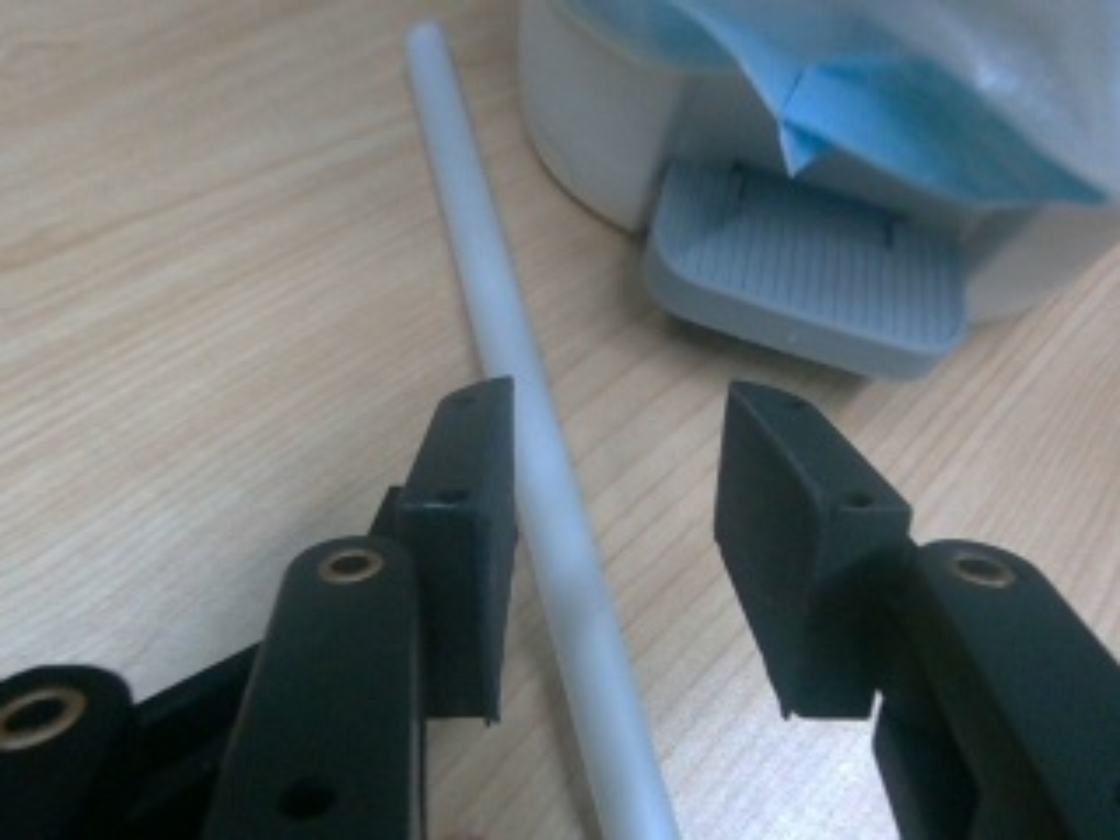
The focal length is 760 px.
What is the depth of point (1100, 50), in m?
0.10
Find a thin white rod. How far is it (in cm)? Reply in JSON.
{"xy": [617, 757], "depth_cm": 12.6}
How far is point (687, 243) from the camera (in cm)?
15.5
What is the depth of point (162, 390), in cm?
15.6
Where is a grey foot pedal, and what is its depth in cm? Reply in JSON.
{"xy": [782, 264], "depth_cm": 15.5}
